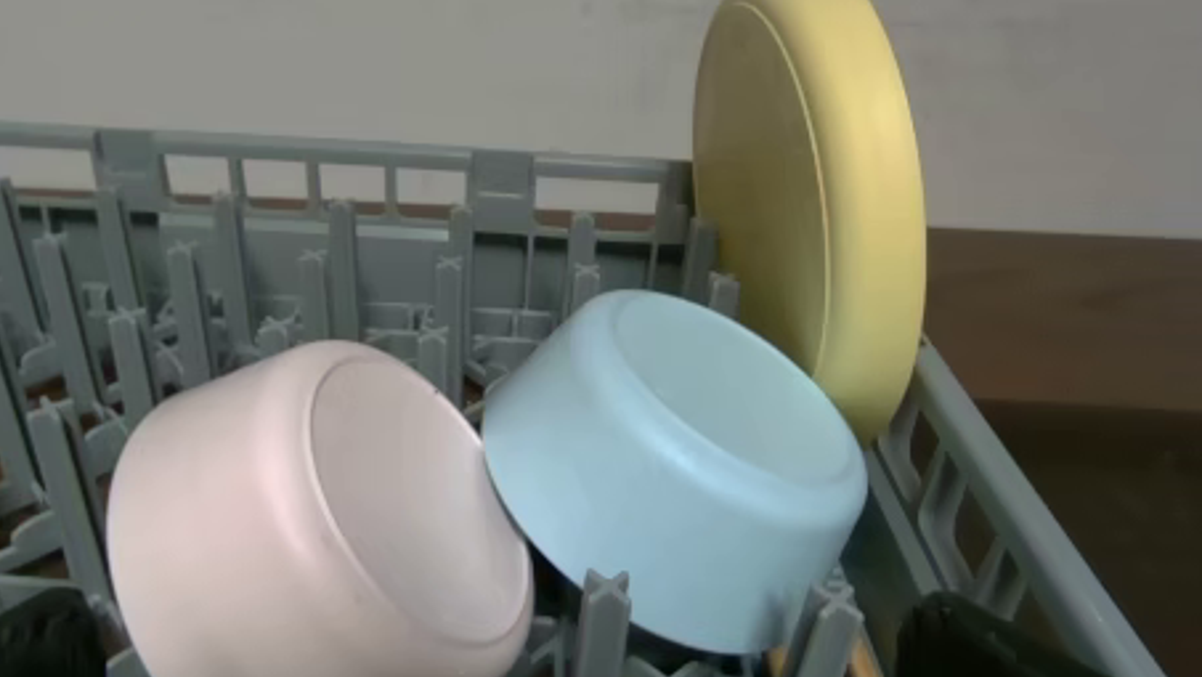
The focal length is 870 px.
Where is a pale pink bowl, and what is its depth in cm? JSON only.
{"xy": [322, 569], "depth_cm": 17.8}
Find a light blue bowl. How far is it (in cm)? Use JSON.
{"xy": [672, 444], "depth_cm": 21.6}
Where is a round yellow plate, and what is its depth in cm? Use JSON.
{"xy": [807, 171], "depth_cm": 26.2}
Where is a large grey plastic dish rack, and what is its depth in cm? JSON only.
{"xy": [80, 333], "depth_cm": 36.2}
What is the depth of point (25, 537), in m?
0.302
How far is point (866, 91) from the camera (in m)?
0.244
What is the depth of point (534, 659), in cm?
26.9
